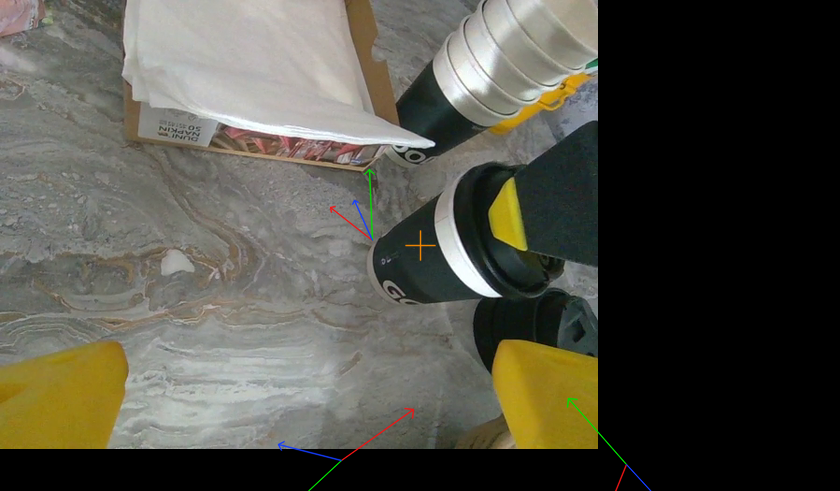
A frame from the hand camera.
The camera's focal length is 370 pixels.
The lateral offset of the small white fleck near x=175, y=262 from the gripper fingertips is 8.9 centimetres left.
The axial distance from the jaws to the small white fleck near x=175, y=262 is 14.3 centimetres.
